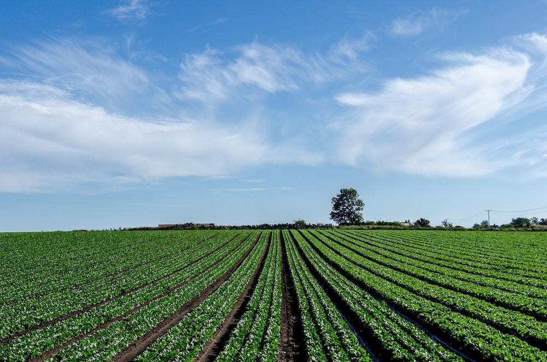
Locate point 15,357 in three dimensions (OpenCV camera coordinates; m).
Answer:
(-9.79, 6.72, 12.52)

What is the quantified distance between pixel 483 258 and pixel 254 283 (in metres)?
26.1

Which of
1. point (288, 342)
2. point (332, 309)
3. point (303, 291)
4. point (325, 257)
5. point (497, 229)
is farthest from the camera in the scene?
point (497, 229)

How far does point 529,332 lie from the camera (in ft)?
45.0

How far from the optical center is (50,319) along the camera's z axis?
58.4ft

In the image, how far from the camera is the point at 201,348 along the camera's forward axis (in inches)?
521

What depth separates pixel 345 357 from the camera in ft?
38.7

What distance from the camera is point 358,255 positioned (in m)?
40.9

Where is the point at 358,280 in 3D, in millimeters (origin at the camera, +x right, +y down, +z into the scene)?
(6700, 7820, 25984)

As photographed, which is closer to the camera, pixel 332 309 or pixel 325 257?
pixel 332 309

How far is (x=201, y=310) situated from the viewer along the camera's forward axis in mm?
18203

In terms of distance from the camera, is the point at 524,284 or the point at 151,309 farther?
the point at 524,284

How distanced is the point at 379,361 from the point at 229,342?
5.91 meters

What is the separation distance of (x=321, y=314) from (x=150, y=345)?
847cm

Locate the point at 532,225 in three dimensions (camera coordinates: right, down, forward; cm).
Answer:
(6006, 1021, 7650)

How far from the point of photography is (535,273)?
88.7ft

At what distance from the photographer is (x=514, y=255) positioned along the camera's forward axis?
121 feet

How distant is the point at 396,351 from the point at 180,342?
847 centimetres

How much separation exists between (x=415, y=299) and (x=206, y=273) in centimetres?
1804

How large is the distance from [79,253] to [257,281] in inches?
1181

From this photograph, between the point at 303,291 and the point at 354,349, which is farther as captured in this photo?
the point at 303,291

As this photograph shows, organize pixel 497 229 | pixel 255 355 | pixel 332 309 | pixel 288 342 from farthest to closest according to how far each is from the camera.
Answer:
pixel 497 229 → pixel 332 309 → pixel 288 342 → pixel 255 355

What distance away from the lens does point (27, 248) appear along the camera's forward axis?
47.2 meters
